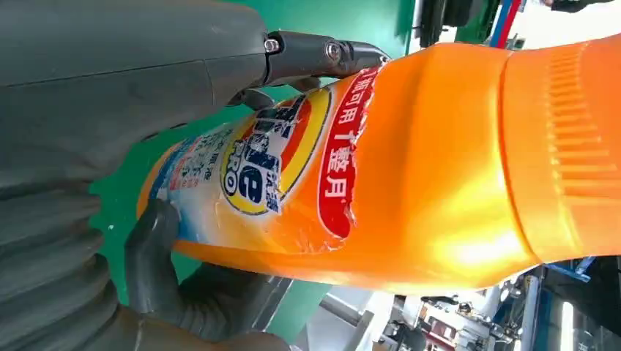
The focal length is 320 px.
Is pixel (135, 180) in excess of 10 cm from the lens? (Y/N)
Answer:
Y.
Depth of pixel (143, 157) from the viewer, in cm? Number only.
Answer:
26.4
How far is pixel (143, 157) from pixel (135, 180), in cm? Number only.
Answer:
2.1
